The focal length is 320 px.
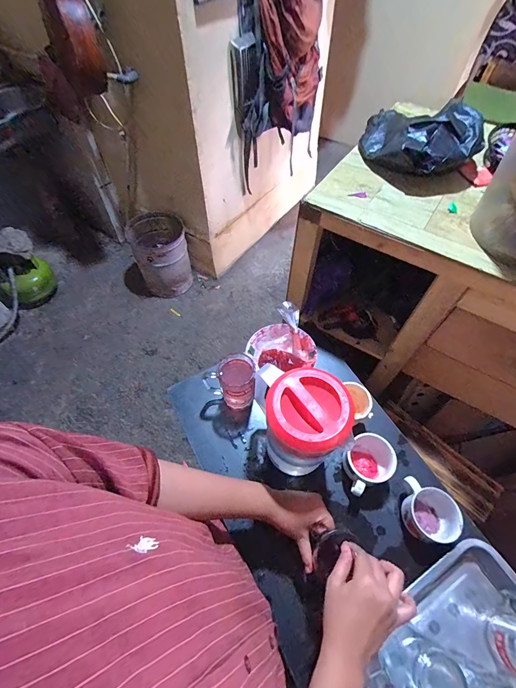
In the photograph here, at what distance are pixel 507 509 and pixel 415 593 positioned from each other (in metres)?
0.536

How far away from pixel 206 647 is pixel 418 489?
46.3cm

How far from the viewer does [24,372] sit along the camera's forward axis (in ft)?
5.787

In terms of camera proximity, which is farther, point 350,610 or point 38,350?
point 38,350

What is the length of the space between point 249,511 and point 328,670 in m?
0.191

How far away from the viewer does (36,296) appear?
6.204 feet

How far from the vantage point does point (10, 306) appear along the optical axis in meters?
1.876

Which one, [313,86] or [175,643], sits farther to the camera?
[313,86]

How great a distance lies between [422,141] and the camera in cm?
62.2

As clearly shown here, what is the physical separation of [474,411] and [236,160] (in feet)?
4.811

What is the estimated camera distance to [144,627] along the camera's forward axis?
0.208m

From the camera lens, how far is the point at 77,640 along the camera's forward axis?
0.179 meters

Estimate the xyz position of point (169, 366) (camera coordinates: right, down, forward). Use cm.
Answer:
(-46.2, 12.0, 170.5)

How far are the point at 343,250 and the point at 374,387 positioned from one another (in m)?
0.387

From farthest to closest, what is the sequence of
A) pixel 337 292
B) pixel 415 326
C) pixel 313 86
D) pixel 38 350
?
pixel 38 350 > pixel 313 86 > pixel 337 292 > pixel 415 326

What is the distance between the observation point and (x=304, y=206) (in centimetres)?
63.1

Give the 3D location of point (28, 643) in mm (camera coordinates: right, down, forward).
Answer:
(-117, 152, 165)

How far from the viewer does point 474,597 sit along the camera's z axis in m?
0.539

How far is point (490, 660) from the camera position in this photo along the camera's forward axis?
0.492 m

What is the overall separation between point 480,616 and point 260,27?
190.5 cm

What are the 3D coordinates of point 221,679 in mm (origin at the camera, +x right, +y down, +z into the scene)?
(-26, 243, 235)

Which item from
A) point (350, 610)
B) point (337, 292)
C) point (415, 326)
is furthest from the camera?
point (337, 292)

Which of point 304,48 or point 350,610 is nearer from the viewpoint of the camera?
point 350,610
